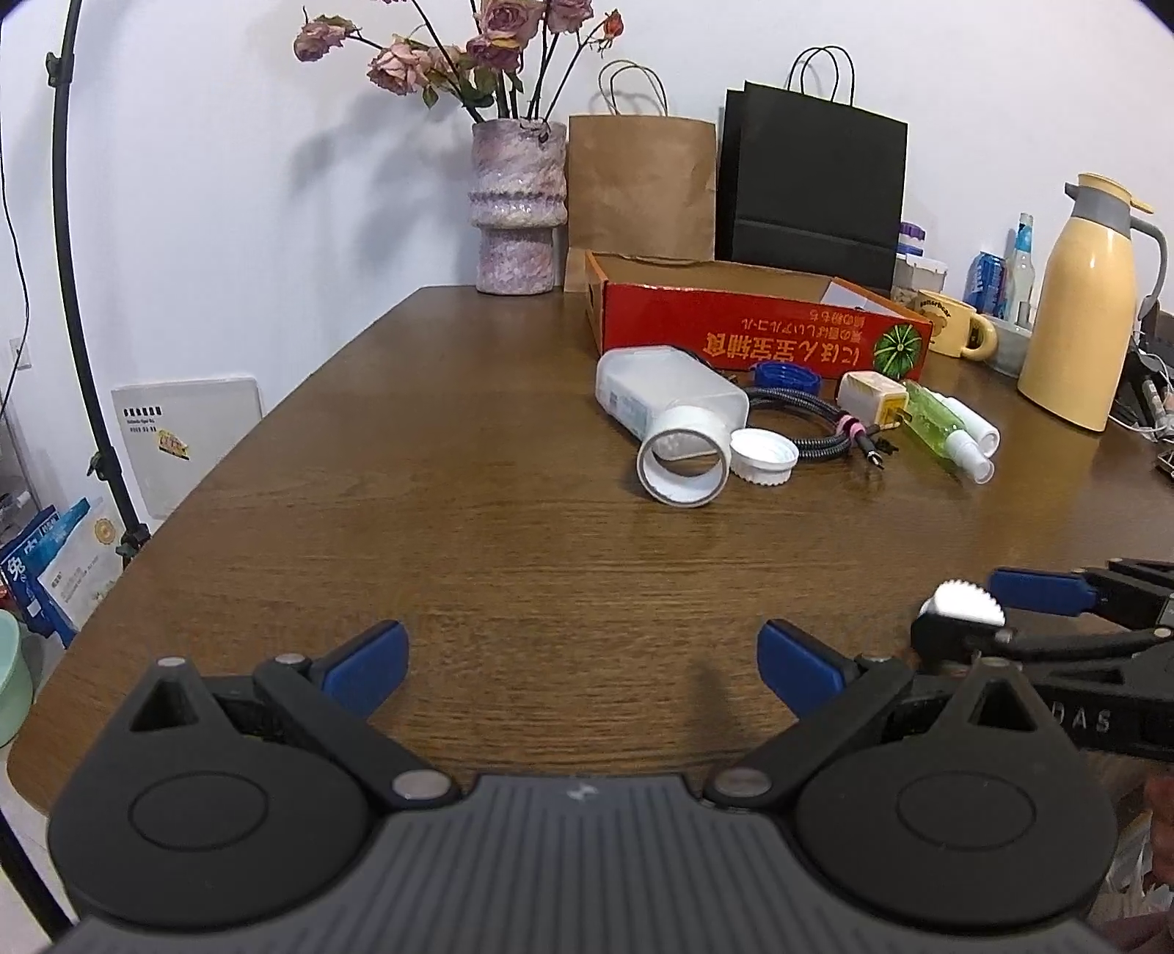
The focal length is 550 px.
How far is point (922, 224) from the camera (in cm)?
72.6
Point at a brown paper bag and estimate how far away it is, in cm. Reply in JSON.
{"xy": [642, 177], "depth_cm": 66.1}
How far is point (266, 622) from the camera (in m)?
0.188
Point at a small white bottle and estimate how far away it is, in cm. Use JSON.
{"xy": [1021, 273], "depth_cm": 70.2}
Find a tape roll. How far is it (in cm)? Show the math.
Position in the image: (670, 488)
Edges: (674, 506), (694, 406)
Size in the image = sqrt((694 - 674)^2 + (506 - 406)^2) = 102 px
True size: about 5.0 cm
Distance = focal length * true size / size in the image = 550 * 5.0 / 102 = 27.0 cm
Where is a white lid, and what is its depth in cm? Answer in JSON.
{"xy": [764, 459], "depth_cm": 28.8}
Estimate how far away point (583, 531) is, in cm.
25.2
